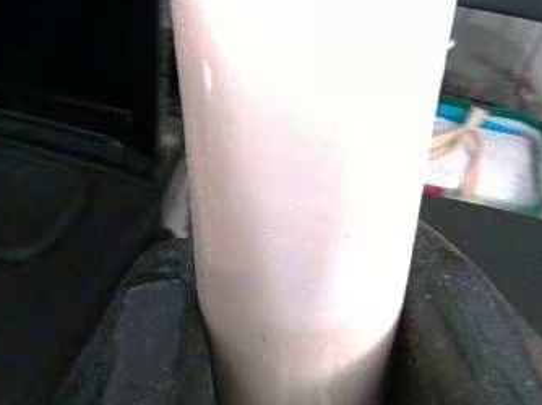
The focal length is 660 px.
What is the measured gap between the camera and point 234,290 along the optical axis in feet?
0.208

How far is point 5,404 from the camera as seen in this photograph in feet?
1.920

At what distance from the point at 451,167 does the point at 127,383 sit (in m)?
0.962

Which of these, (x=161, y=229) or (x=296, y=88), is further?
(x=161, y=229)

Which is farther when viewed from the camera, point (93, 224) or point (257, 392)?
point (93, 224)

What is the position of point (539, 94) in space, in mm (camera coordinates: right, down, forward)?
(448, -177, 1164)

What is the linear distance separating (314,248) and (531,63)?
4.210 ft

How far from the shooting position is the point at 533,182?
988 millimetres

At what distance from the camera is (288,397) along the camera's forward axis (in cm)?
6.7

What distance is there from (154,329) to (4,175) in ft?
2.738

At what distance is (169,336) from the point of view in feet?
0.208

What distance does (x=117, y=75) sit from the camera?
3.084 ft

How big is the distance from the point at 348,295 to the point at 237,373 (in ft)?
0.049

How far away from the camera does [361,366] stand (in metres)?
0.067

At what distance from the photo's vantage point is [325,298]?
61mm

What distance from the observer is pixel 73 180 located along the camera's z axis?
2.749 feet

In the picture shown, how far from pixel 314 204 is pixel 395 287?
1.4cm

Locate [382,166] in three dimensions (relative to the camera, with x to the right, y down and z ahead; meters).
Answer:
(0.010, -0.003, 0.059)

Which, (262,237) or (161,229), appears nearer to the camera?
(262,237)

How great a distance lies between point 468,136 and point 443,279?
3.258 feet

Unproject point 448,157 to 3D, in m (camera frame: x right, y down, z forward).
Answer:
(0.257, -0.062, 0.993)
